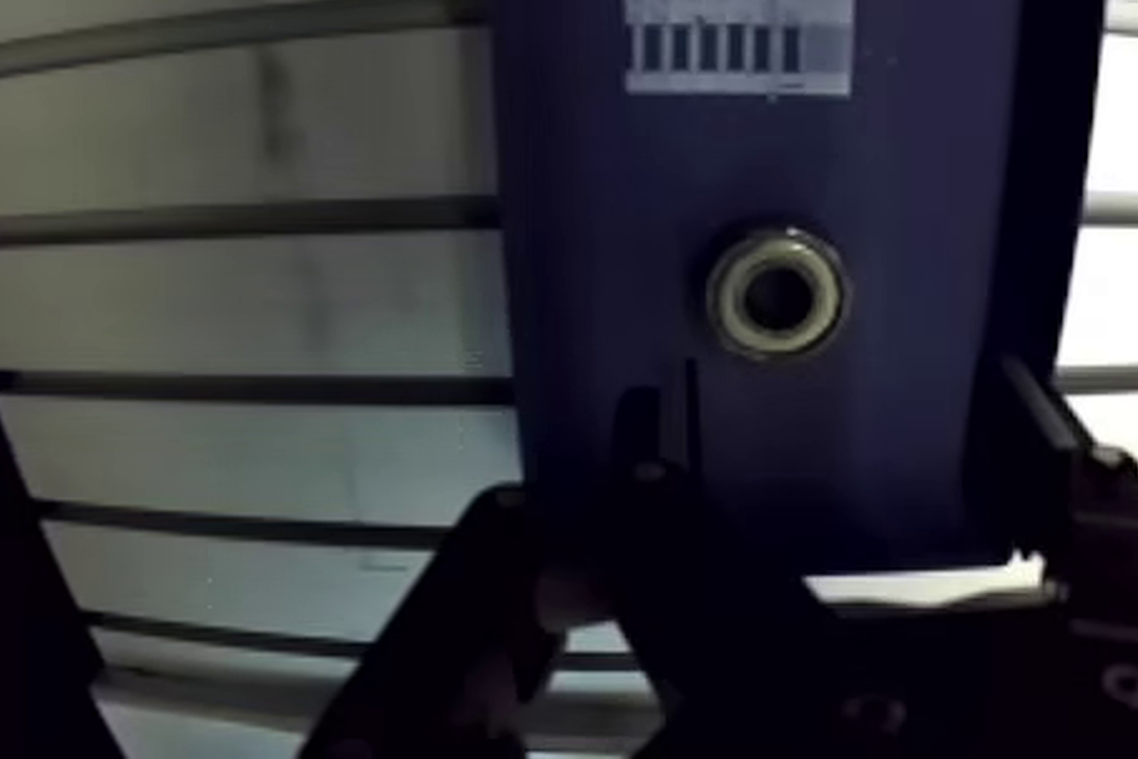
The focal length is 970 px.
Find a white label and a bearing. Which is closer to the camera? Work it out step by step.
White label: pixel (742, 13), depth ≈ 20.4 cm
Bearing: pixel (774, 292), depth ≈ 22.6 cm
Comparison: 20.4 < 22.6
Closer: white label
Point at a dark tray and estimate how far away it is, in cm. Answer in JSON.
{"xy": [589, 116], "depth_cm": 21.3}
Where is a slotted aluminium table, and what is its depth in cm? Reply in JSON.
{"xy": [189, 116], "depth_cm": 21.9}
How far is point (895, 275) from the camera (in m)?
0.23
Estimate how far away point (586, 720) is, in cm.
29.9
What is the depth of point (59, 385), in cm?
25.6
